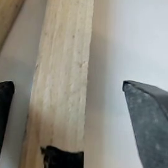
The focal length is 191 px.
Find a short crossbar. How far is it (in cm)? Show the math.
Location: (66, 39)
Edge pixels: (36, 61), (88, 66)
Size in the image = sqrt((88 - 36)^2 + (66 - 61)^2) = 52 px
Physical size ≈ 2.6 cm
Distance from the camera = focal length * physical size / size in the image = 191 * 2.6 / 52 = 9.6 cm
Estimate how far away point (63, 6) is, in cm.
10.6
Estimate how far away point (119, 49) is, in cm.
11.5
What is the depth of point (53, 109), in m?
0.09
